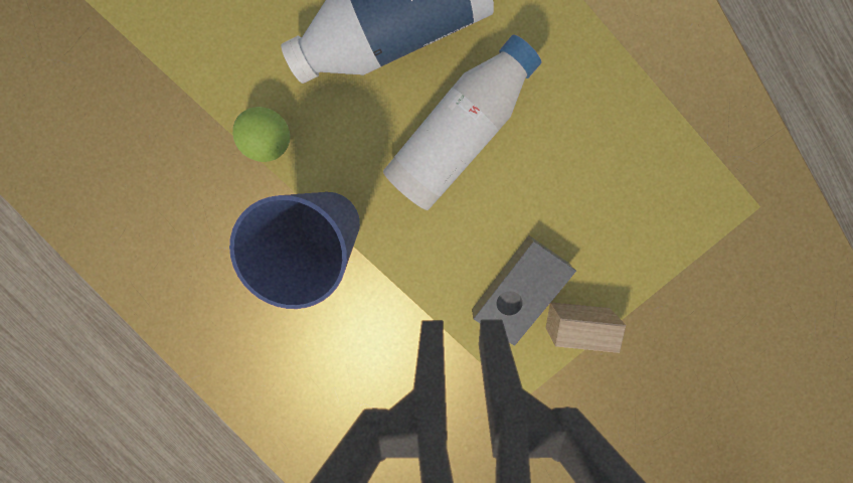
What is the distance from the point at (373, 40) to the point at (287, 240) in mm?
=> 167 mm
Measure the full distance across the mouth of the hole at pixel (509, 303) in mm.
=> 23 mm
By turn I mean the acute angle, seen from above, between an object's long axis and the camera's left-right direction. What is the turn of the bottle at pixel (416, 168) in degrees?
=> 49°
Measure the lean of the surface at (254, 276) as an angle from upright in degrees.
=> 7°
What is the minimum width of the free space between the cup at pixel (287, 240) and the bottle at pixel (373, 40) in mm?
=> 83 mm
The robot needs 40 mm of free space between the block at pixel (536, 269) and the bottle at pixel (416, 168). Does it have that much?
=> Yes
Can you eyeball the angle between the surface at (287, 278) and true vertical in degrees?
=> 7°
